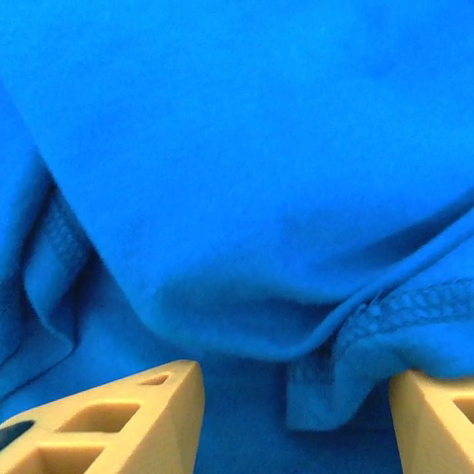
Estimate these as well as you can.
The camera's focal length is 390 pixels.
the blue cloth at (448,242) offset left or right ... right 0.032 m
